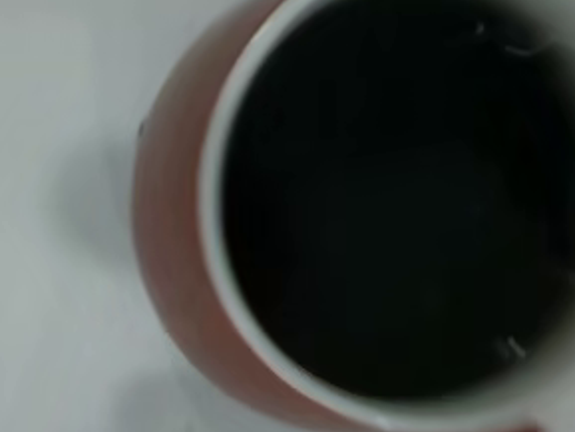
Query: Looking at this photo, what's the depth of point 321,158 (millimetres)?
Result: 243 mm
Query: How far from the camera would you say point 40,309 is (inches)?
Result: 11.2 in
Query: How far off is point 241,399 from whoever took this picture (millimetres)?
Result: 286 mm
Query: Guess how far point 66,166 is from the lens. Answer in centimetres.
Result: 28.3 cm
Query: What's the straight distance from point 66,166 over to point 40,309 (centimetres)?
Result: 3.5 cm
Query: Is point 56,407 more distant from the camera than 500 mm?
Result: no
